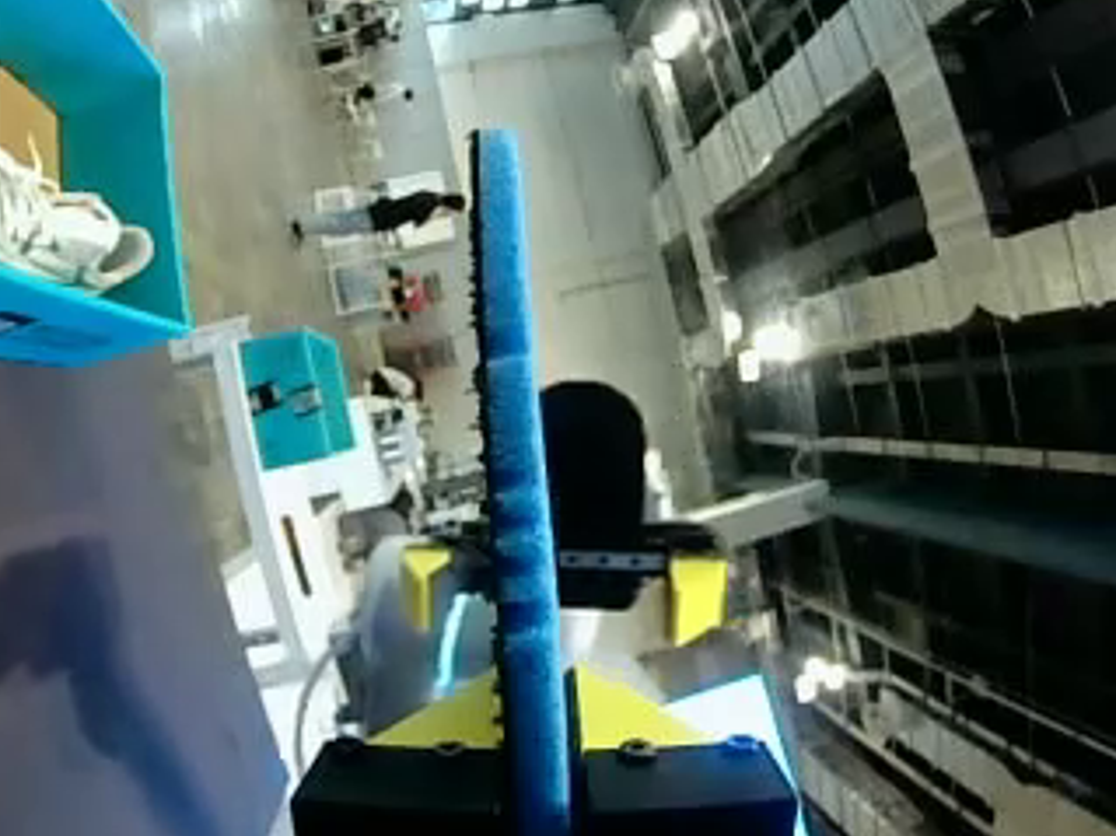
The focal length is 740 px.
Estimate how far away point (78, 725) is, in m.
0.480
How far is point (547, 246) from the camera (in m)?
8.824
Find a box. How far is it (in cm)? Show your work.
Position in the image: (292, 369)
Edge pixels: (286, 335), (310, 458)
Span in pixels = sqrt((310 - 286)^2 + (458 - 335)^2) = 125 px
True span ≈ 26.9 cm
Distance = focal length * true span / span in pixels = 740 * 26.9 / 125 = 159.2 cm
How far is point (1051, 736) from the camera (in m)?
5.059
